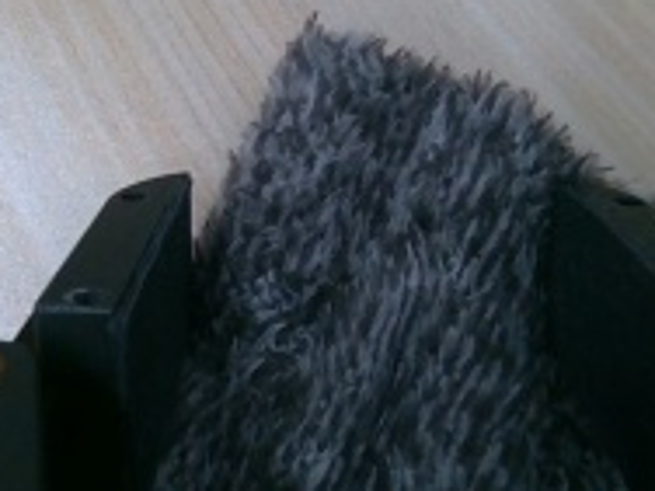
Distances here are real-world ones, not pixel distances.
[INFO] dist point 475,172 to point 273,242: 1 inch
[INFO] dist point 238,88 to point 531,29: 2 inches
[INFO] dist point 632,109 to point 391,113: 2 inches
